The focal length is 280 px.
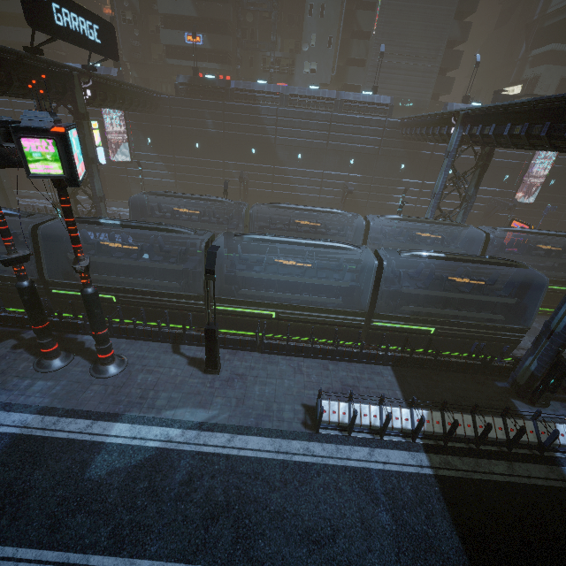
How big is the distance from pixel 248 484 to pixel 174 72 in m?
50.1

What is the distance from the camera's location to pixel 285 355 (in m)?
14.0

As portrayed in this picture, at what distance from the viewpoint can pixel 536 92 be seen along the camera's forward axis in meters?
45.1

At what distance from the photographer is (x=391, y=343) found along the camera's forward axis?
15.5 m

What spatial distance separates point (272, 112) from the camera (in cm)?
3123

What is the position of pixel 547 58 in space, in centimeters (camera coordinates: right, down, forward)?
(4337, -3671, 4634)

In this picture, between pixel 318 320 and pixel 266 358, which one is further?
pixel 318 320

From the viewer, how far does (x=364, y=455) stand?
9953 mm

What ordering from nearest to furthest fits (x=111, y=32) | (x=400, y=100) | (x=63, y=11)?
(x=63, y=11) → (x=111, y=32) → (x=400, y=100)

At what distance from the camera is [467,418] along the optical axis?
35.9ft

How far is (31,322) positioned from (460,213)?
2810 centimetres

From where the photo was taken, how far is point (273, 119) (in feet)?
104

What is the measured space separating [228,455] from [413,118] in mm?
31789

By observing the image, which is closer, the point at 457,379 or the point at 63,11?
the point at 457,379

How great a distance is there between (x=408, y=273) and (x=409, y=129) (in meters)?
20.7

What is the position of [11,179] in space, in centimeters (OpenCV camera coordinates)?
(-3429, -1310, 3569)

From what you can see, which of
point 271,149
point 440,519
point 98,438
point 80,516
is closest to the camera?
point 80,516

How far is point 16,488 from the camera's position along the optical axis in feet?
26.8

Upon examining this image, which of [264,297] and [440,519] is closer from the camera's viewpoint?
[440,519]

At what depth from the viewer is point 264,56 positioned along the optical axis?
3944 cm

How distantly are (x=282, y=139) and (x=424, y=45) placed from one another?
23616 millimetres

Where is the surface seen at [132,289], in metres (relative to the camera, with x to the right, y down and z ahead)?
(-7.62, 0.34, 14.30)

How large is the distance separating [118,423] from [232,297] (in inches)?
270
